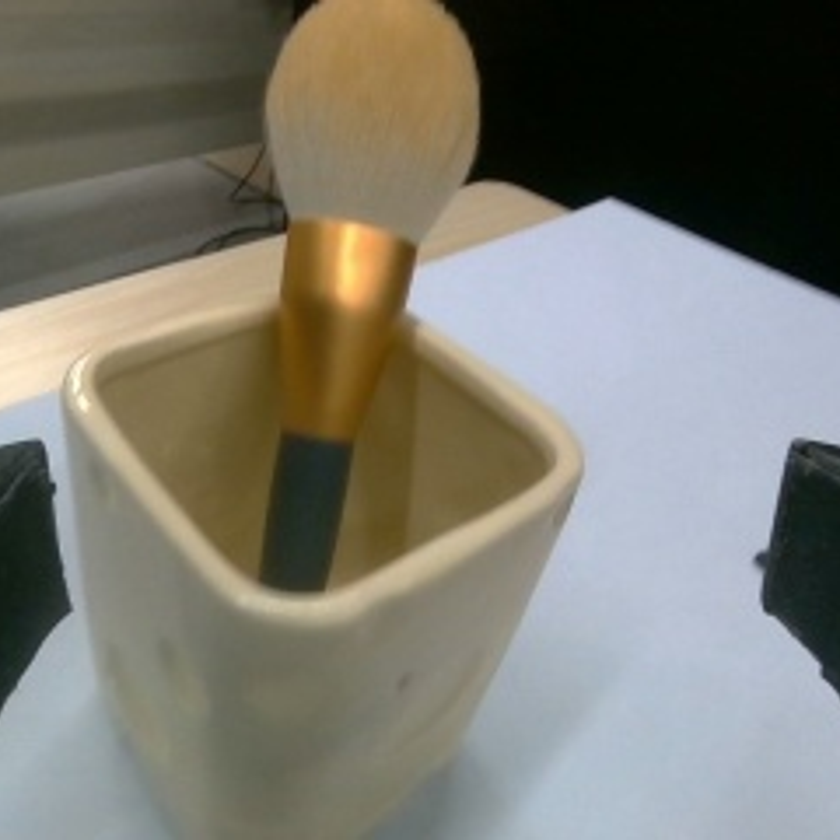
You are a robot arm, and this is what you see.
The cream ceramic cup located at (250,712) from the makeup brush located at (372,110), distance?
11.4 centimeters

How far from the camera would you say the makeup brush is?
14.9 centimeters

